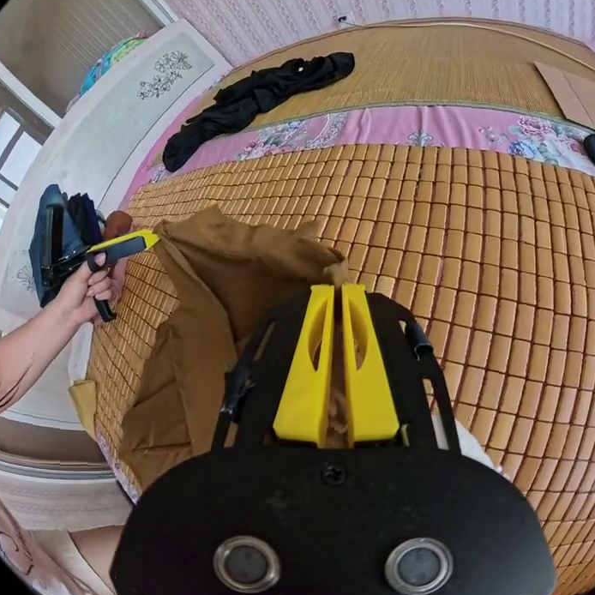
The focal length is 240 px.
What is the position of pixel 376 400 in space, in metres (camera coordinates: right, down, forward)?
(0.022, 0.031, 0.064)

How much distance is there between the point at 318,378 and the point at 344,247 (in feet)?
0.811

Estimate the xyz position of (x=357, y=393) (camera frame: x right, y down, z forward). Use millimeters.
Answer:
(17, 29, 67)

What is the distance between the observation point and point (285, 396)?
0.228 ft

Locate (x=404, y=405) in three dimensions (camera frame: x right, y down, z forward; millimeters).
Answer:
(30, 32, 61)

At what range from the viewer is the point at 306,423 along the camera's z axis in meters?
0.062

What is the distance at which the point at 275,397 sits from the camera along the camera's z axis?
0.070 m

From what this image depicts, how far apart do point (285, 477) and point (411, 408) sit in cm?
3.9

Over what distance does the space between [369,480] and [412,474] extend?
1.0 centimetres

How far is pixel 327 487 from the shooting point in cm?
4.3

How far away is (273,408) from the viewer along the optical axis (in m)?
0.067

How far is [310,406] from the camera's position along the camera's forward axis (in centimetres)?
6.6

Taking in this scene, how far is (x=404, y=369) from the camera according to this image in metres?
0.071

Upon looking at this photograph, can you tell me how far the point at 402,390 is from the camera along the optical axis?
6.5 cm

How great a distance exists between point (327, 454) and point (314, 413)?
0.015m

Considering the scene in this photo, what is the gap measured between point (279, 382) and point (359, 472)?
0.121 ft

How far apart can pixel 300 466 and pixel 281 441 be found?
0.013 metres

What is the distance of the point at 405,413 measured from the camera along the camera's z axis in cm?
5.9
